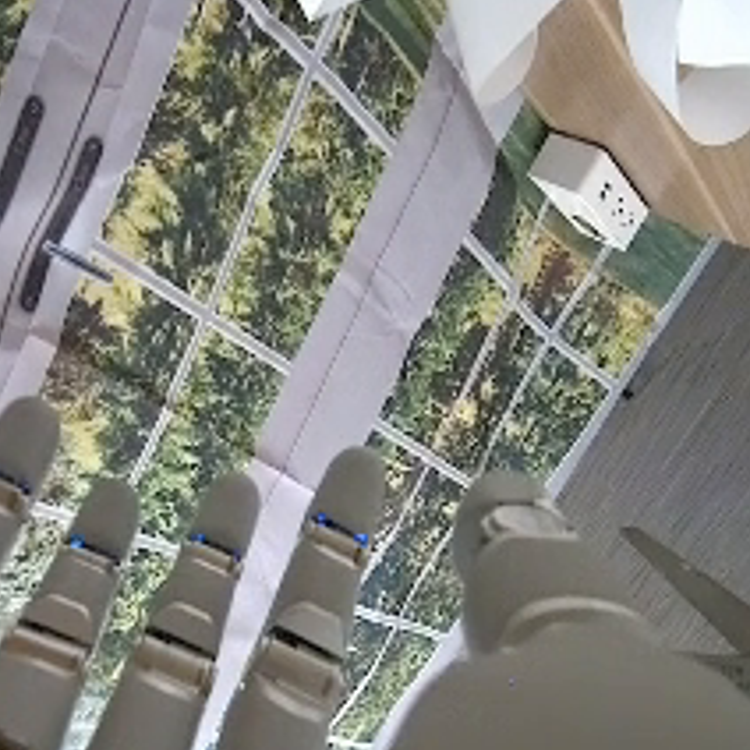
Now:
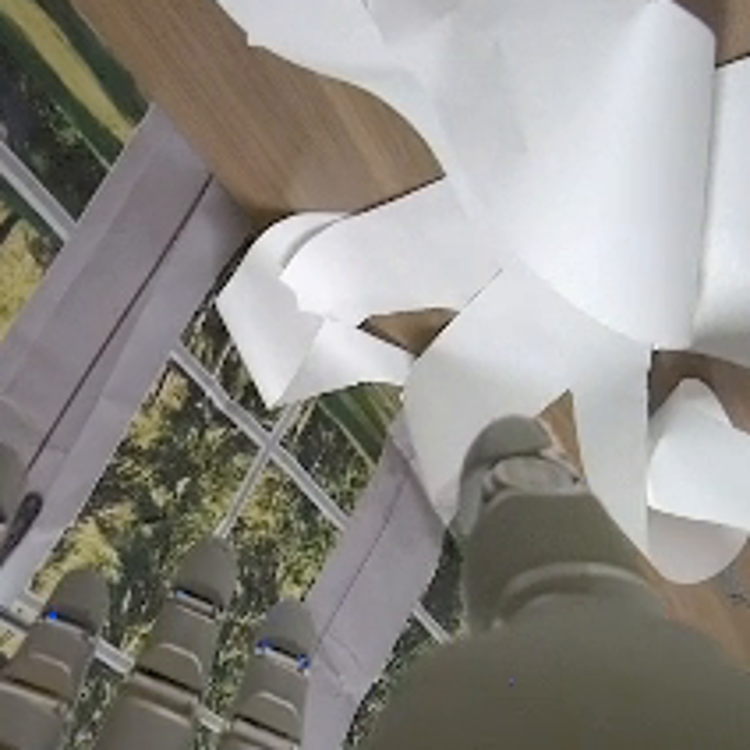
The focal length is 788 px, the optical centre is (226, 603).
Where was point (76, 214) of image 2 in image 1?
out of view
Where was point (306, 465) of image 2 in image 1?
[350, 84]
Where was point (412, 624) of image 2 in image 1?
[461, 255]
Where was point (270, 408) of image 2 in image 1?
[311, 20]
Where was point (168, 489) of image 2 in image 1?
[216, 123]
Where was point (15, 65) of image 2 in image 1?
out of view
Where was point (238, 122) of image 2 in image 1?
out of view
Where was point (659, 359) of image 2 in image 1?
out of view
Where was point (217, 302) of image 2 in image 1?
out of view
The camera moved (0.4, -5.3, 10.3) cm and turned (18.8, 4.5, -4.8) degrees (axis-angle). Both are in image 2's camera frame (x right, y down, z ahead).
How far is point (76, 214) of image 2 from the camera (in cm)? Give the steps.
Same point in image 1: out of view, so can't triangulate
Depth ≈ 50.2 cm
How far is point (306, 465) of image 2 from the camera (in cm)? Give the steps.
Same point in image 1: (350, 84)
Lens distortion: small, but non-square pixels can throw off triangulation
Depth ≈ 66.6 cm
